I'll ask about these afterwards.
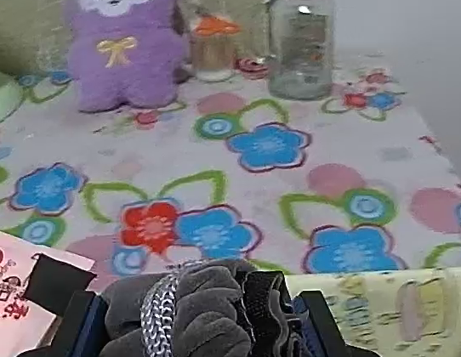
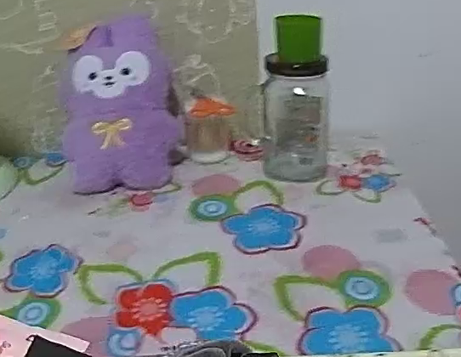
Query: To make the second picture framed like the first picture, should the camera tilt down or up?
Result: down
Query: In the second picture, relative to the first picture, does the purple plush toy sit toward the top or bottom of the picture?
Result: bottom
